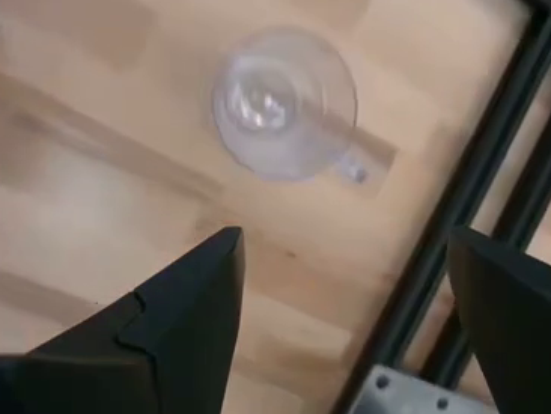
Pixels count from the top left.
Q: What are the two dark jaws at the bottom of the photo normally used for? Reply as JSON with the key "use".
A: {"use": "gripping and holding objects"}
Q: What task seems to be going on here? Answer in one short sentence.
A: The open gripper seems to be reaching for the clear round item.
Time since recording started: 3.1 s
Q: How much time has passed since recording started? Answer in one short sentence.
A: 3.1 seconds have passed since recording started.
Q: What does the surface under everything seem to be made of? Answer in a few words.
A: Light-coloured wood
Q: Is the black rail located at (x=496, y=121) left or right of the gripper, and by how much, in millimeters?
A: right by 120
